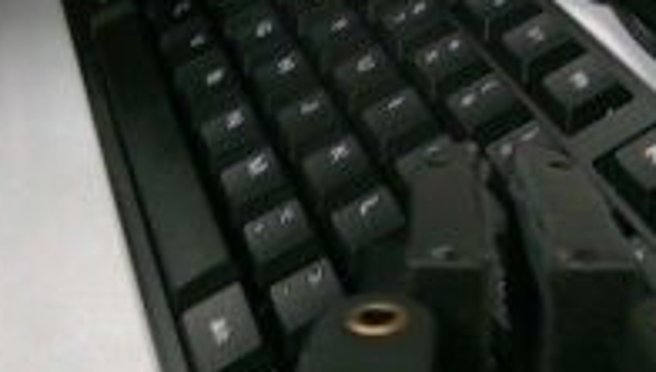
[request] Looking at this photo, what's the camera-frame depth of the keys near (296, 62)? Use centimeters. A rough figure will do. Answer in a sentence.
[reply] The photo places the keys near (296, 62) at a depth of 20 centimeters.
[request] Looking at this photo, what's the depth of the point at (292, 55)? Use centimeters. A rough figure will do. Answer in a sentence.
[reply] The photo places the point at (292, 55) at a depth of 21 centimeters.
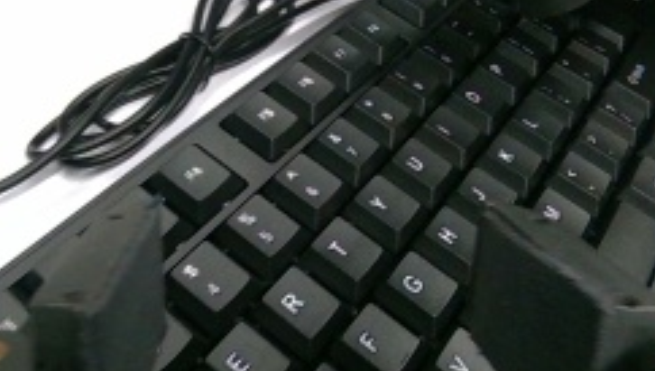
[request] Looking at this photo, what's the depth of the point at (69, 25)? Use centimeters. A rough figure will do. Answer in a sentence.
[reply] The photo places the point at (69, 25) at a depth of 20 centimeters.
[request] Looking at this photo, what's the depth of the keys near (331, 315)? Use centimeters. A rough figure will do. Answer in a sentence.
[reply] The photo places the keys near (331, 315) at a depth of 13 centimeters.
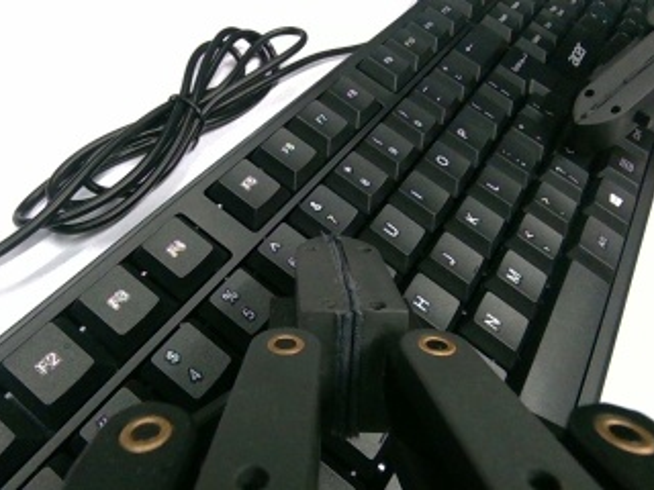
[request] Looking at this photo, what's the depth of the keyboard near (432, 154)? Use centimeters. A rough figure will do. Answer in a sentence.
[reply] The photo places the keyboard near (432, 154) at a depth of 16 centimeters.
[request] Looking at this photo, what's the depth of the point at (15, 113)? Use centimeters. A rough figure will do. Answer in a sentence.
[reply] The photo places the point at (15, 113) at a depth of 15 centimeters.
